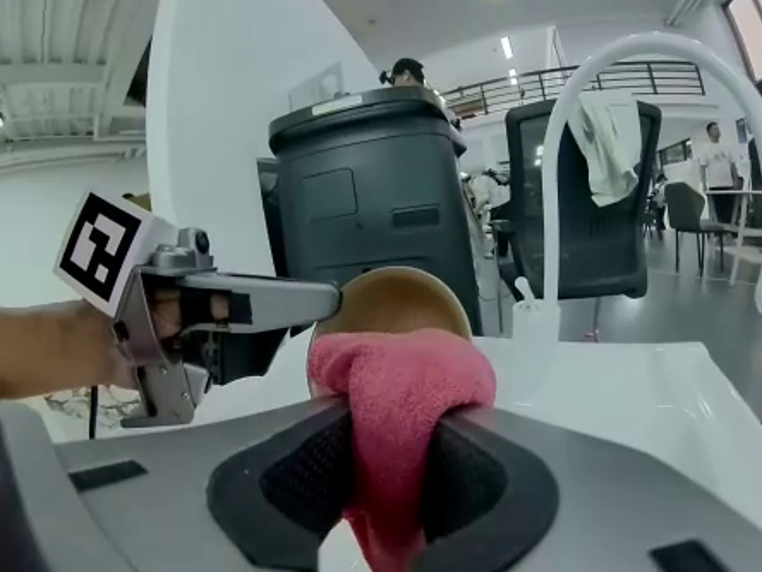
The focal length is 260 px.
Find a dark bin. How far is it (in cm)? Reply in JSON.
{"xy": [369, 165], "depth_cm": 62.9}
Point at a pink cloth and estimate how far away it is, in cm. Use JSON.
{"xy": [399, 382], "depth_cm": 8.4}
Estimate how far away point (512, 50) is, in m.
4.042
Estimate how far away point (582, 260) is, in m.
0.707
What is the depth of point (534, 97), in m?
4.127
